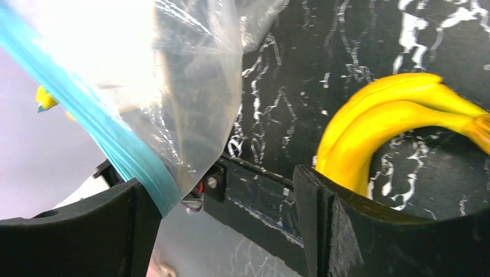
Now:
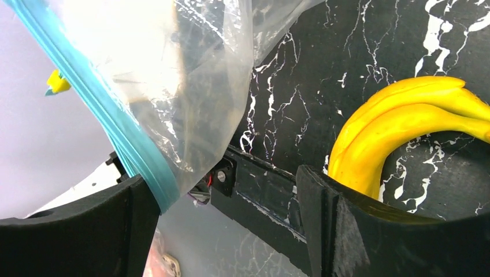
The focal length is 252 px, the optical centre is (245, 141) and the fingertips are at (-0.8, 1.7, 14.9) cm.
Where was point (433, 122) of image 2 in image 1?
[413, 119]
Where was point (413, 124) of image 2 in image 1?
[394, 122]
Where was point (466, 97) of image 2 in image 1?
[442, 93]
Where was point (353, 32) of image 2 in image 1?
[333, 33]
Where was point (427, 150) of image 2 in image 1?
[410, 146]
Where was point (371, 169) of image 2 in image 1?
[357, 167]
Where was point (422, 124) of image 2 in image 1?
[403, 121]
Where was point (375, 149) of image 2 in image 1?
[360, 147]
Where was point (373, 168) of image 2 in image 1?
[359, 166]
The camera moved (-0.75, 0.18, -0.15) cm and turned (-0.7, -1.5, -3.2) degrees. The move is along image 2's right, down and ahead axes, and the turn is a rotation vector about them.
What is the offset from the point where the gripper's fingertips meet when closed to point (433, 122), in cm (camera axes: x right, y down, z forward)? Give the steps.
Match in image 1: (413, 119)
Lens distortion: small
With the camera's turn undone = (413, 119) rotated by (0.7, 1.5, 3.2) degrees = (424, 125)
Parallax in x = 424 - 433 = -9 px, too small to triangulate
Depth ≈ 17.2 cm
Right of the camera ≈ 13.0 cm
Down from the camera ≈ -1.3 cm
From the fingertips = (right, down, depth) - fingertips = (13.0, -1.3, 17.2) - (-0.8, 1.7, 14.9) = (13.8, -3.0, 2.3) cm
Between the fingers? no
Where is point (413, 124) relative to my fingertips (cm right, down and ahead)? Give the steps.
Match in image 1: (394, 122)
Lens distortion: small
With the camera's turn undone = (394, 122) rotated by (0.7, 1.5, 3.2) degrees = (404, 127)
Parallax in x = 404 - 413 = -9 px, too small to triangulate
Depth ≈ 17.7 cm
Right of the camera ≈ 12.0 cm
Down from the camera ≈ -1.2 cm
From the fingertips = (right, down, depth) - fingertips = (12.0, -1.2, 17.7) - (-0.8, 1.7, 14.9) = (12.8, -2.9, 2.8) cm
Between the fingers? no
